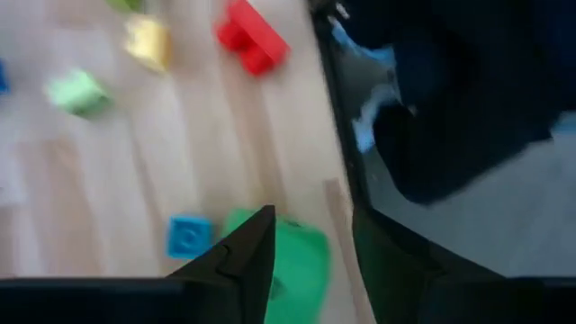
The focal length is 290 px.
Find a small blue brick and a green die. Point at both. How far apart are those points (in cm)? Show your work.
Small blue brick: at (189, 244), depth ≈ 24.1 cm
Green die: at (76, 94), depth ≈ 22.1 cm
Gap in the image plane ≈ 14.4 cm
Depth gap = 24.1 - 22.1 = 2.0 cm
Total distance = sqrt(gap in the image plane^2 + depth gap^2) = sqrt(14.4^2 + 2.0^2) = 14.5 cm
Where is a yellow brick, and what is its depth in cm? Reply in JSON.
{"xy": [148, 44], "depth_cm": 23.1}
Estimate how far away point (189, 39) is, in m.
0.27
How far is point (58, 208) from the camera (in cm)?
24.4
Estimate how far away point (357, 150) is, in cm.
29.4
